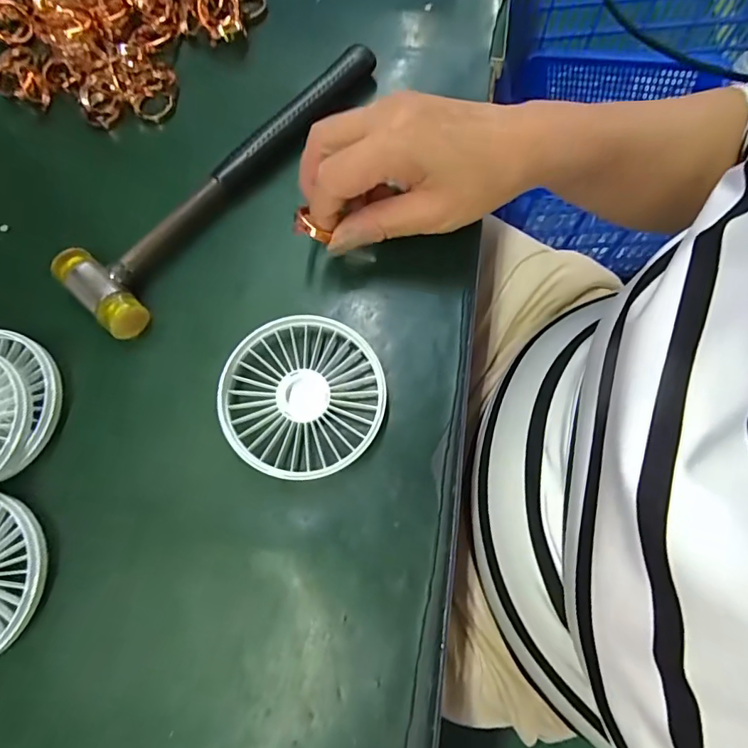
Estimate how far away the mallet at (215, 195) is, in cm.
29.8
